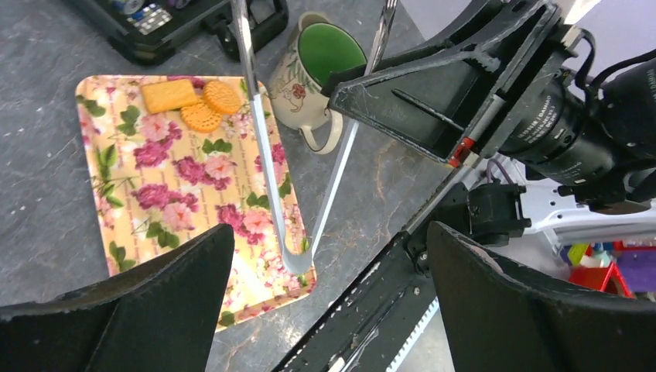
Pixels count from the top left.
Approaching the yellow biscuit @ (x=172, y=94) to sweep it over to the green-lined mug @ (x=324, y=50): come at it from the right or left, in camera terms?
left
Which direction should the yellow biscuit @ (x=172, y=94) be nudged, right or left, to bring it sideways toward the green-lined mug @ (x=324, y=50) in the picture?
right
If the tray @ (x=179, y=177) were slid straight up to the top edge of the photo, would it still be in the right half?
no
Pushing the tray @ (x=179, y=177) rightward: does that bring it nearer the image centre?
yes
